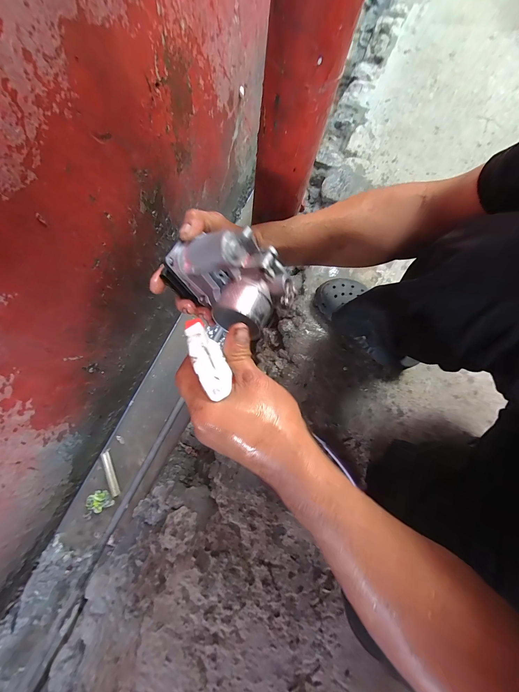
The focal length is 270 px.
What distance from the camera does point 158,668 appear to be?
47.7 cm

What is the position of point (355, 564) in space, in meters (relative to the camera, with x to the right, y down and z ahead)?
(0.064, 0.147, 0.181)

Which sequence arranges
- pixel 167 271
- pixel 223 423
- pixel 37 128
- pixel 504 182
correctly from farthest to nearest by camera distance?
pixel 37 128
pixel 167 271
pixel 504 182
pixel 223 423

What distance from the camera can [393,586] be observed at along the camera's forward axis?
17.9cm

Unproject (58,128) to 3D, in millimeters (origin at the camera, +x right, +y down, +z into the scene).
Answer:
(-269, -291, 363)

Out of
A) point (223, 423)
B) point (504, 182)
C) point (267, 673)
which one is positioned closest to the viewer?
point (223, 423)

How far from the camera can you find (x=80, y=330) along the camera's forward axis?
22.70 inches

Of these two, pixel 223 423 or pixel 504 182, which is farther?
pixel 504 182

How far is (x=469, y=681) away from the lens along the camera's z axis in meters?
0.16

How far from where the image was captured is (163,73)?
1.563 feet

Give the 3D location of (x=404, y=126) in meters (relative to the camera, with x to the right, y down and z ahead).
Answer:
(0.463, -0.703, 0.864)

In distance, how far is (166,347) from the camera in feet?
3.46

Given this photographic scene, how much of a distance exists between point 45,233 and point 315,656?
862 millimetres

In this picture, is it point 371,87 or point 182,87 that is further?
point 371,87

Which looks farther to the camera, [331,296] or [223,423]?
[331,296]

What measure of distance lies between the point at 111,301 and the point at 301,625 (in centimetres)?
76.7

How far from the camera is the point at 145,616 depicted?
20.25 inches

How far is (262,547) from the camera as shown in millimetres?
539

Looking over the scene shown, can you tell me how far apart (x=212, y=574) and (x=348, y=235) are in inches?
24.97

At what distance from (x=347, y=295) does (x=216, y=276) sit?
38.1 centimetres

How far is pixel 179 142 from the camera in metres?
0.60

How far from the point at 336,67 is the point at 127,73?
0.37m

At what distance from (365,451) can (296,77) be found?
0.62 m
